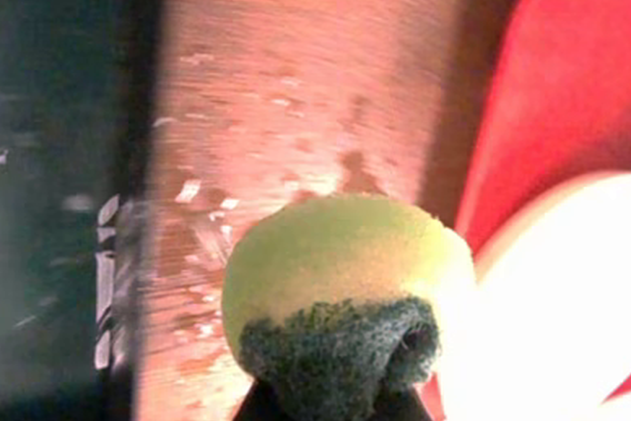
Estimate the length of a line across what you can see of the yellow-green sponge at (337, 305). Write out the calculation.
True span: about 3.7 cm
Edges: (254, 377), (436, 220)
Span in the image = sqrt((436 - 254)^2 + (377 - 220)^2) = 240 px
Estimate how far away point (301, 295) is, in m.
0.073
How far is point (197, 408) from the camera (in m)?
0.235
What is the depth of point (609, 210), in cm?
28.4
